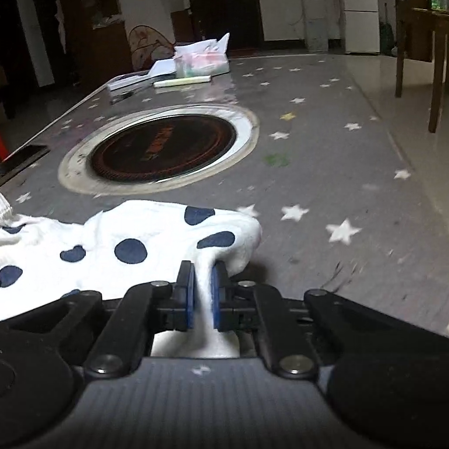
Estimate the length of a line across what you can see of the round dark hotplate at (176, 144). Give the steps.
Real size ≈ 22.3 cm
Edge pixels: (91, 168), (234, 129)
Size in the image = √((234 − 91)² + (168 − 129)²) = 148 px
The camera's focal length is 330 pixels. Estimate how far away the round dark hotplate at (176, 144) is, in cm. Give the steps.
Distance from the camera = focal length × real size / size in the image = 330 × 22.3 / 148 = 49.7 cm
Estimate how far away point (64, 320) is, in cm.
7.0
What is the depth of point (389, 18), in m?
3.523
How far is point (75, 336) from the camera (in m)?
0.066
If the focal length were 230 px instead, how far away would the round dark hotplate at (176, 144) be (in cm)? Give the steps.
Distance from the camera = focal length × real size / size in the image = 230 × 22.3 / 148 = 34.7 cm
